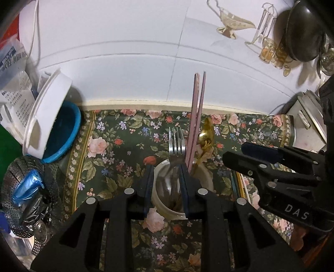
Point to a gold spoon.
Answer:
(206, 136)

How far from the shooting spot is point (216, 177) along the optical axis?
27.6 centimetres

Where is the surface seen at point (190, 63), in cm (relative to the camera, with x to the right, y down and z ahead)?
(5.3, -16.1, 25.6)

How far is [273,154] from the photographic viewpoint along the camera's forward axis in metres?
0.11

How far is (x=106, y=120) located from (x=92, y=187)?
0.18 m

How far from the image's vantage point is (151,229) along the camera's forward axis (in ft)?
0.63

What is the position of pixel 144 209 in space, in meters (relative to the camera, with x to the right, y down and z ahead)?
(-0.013, 0.045, 0.067)

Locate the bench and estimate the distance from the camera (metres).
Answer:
[117,151], 0.275 metres

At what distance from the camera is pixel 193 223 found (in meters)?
0.21

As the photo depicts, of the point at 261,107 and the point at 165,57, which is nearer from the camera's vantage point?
the point at 165,57

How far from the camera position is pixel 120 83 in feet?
0.91

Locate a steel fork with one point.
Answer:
(177, 144)

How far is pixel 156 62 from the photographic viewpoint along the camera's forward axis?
24.7 centimetres

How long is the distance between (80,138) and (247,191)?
1.434 feet

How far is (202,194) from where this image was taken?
0.07 meters

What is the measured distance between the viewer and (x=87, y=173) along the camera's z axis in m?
0.23

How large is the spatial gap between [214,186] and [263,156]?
0.17 metres

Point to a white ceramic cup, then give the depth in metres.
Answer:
(165, 211), 0.141 metres

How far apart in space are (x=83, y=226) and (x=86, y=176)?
227 millimetres

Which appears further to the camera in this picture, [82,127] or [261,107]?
[261,107]
